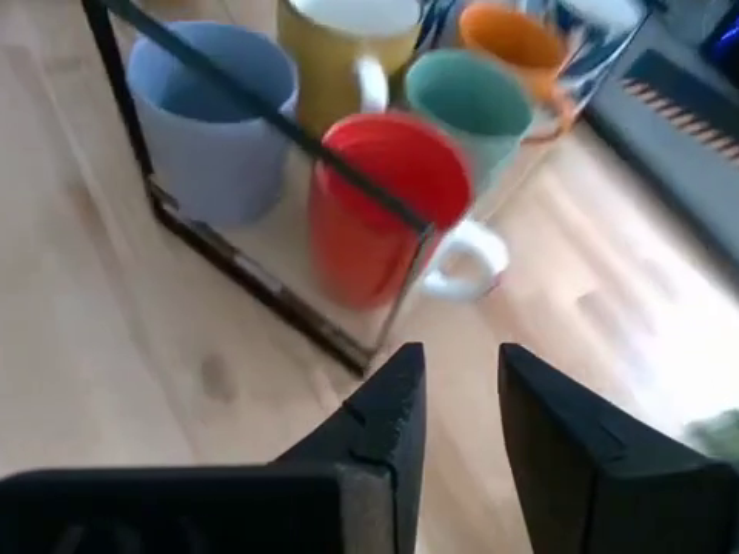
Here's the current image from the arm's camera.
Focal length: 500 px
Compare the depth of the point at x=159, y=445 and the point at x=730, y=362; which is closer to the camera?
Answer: Should be the point at x=159, y=445.
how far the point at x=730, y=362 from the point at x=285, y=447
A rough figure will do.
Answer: I'd say 41 centimetres.
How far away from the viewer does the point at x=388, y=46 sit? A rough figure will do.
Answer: About 31 centimetres.
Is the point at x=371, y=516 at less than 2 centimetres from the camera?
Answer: No.
